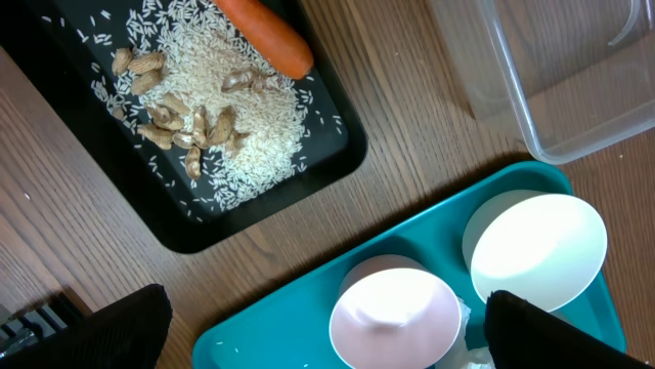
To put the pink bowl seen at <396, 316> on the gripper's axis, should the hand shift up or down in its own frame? down
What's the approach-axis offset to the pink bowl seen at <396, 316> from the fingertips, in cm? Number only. 18.2
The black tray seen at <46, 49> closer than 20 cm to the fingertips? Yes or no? no
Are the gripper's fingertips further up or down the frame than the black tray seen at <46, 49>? down
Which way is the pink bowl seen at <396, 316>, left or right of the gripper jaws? right
